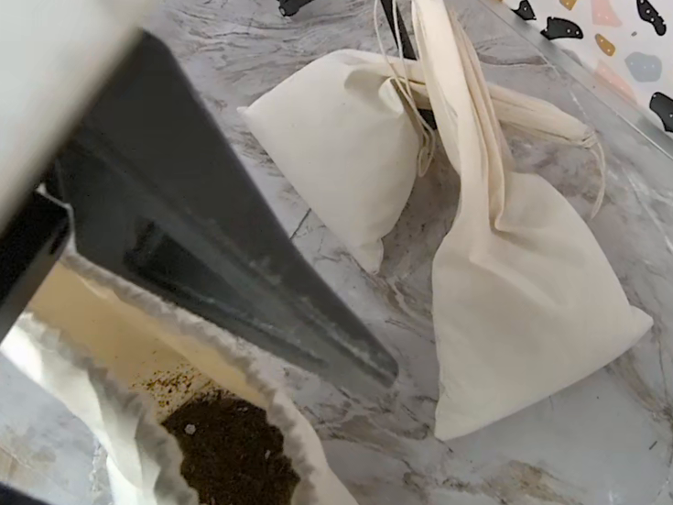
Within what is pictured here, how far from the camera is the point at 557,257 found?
1.408ft

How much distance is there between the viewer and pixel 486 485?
444 millimetres

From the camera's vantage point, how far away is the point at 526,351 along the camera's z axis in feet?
1.357

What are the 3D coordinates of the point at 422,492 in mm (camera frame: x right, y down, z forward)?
(62, 156, 443)

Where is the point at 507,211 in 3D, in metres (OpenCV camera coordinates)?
(0.129, -0.030, 0.450)

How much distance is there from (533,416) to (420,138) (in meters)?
0.216

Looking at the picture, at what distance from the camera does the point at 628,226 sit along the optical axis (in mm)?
542

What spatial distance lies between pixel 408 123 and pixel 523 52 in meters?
0.248

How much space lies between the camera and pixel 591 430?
1.514ft

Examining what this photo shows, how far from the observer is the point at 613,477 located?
446 mm

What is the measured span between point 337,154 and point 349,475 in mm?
220

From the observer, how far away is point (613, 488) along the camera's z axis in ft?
1.453

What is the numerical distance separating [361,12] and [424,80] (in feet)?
0.906

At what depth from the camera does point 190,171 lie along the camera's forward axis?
96 mm

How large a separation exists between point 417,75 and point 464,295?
165 millimetres

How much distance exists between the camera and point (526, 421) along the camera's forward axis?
18.30 inches

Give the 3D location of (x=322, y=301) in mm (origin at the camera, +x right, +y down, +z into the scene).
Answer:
(-2, 8, 113)
